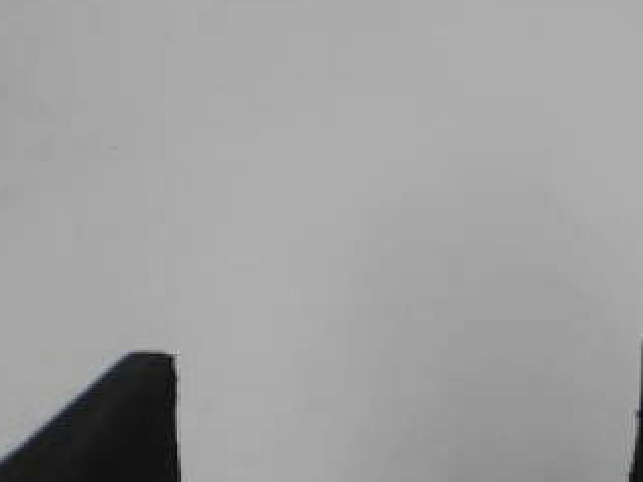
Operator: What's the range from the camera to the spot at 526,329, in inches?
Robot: It's 15.6 inches away.
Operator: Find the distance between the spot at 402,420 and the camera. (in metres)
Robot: 0.376 metres from the camera.
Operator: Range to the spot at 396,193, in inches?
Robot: 17.2 inches or so.
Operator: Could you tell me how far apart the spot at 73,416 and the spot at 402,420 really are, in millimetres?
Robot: I get 284 millimetres.
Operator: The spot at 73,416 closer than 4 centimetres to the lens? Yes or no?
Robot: No
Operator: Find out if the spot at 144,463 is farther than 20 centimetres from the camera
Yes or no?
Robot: No
